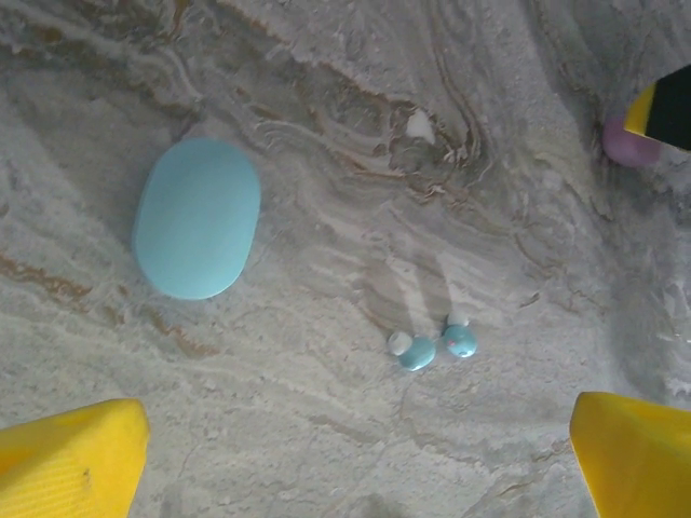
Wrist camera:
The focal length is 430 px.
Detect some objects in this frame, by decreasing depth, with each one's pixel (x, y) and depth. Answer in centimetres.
black and yellow object: [662, 112], 27.6 cm
small light blue earbud: [458, 338], 24.5 cm
small light blue earbud: [414, 354], 22.4 cm
light blue oval case: [198, 214], 15.0 cm

